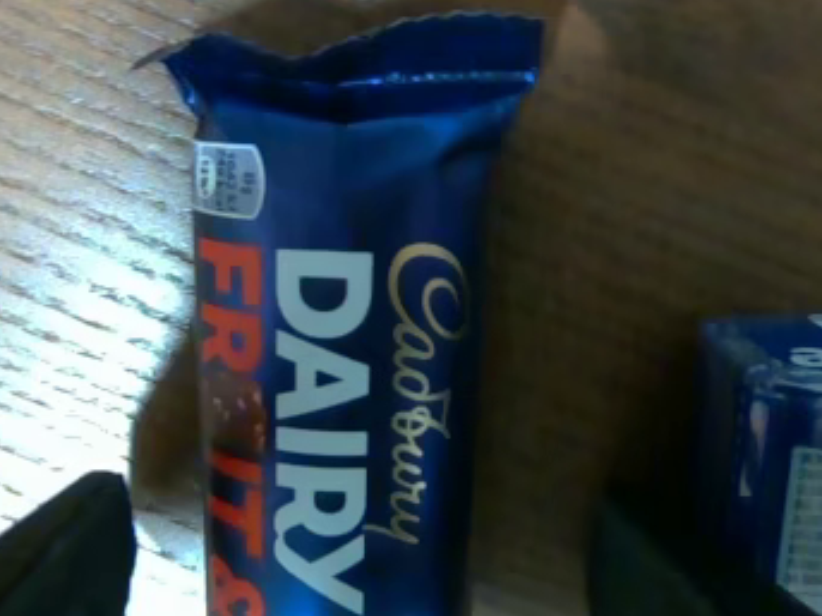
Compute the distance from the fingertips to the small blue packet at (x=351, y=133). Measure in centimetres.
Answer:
4.8 cm
